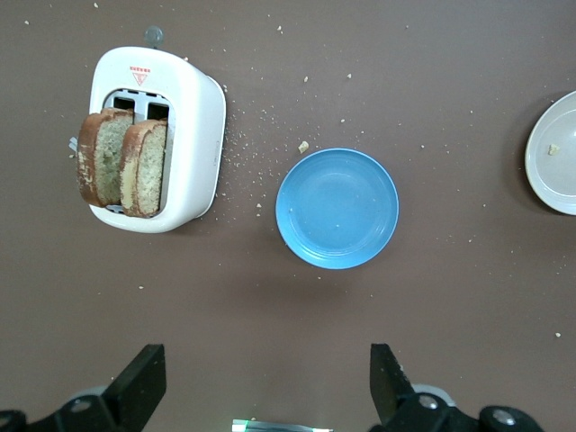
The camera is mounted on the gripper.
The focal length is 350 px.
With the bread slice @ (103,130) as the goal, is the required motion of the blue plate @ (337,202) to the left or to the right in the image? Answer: left
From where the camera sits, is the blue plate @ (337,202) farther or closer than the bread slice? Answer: farther
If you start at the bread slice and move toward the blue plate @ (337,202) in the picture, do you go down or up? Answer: down
